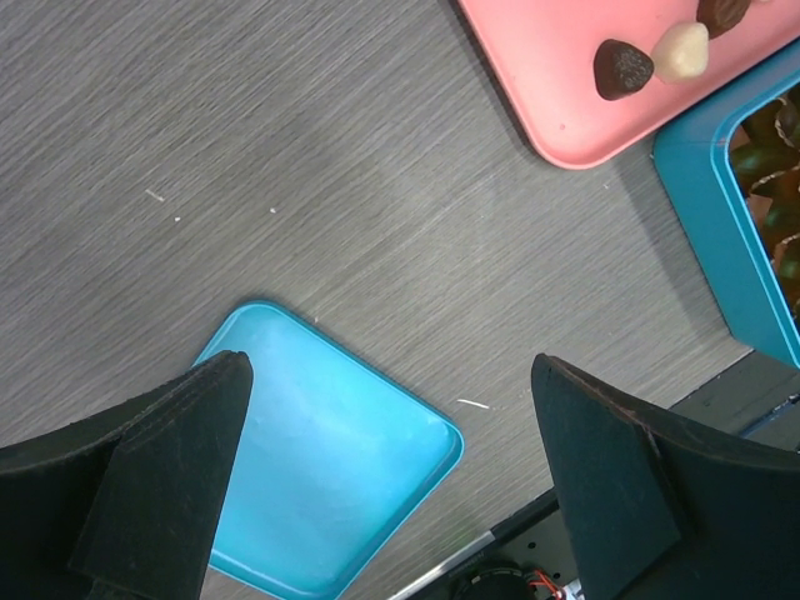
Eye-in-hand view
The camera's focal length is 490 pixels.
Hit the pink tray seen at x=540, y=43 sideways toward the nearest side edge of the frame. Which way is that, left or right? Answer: right
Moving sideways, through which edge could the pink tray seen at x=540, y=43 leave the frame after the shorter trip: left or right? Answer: right
